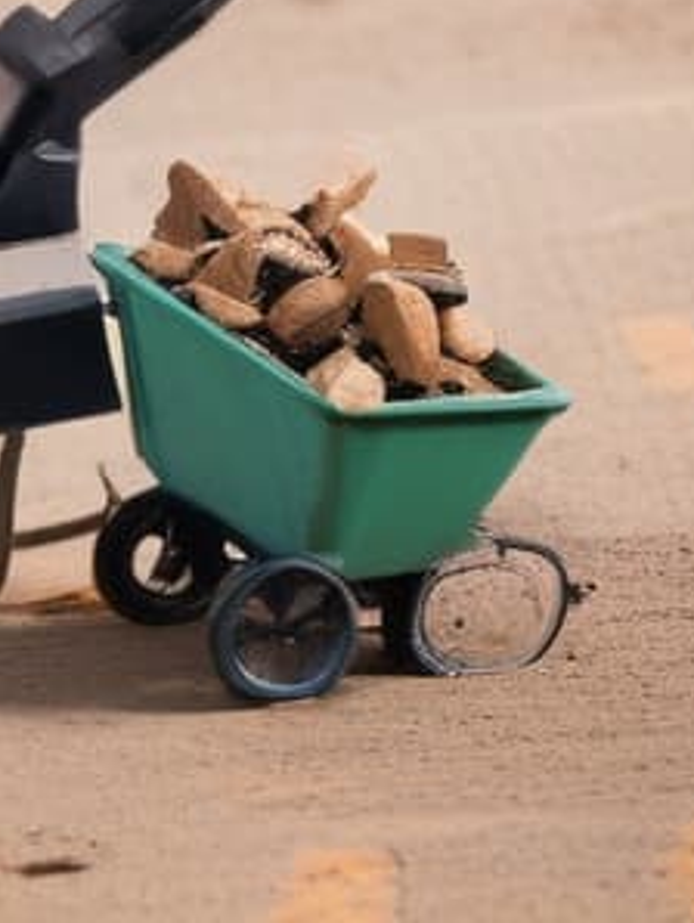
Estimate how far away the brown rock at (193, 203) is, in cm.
383.0
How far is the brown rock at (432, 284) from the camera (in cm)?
367.8
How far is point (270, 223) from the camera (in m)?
3.768
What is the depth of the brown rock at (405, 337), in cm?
354.7
